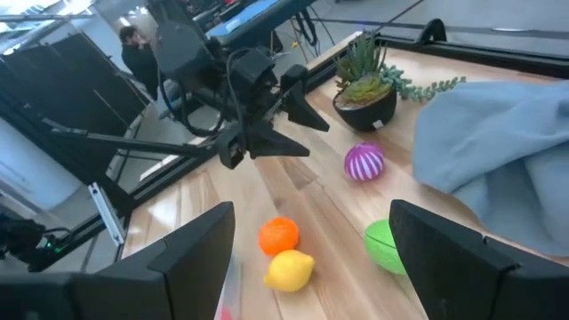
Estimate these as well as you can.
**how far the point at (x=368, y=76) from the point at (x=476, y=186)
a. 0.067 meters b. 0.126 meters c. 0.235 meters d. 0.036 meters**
c.

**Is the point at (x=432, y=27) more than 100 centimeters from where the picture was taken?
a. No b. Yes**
a.

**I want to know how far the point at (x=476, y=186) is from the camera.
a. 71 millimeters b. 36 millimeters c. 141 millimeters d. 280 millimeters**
d.

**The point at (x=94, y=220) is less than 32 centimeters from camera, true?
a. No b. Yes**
a.

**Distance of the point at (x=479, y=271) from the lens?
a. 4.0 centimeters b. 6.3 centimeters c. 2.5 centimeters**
b.

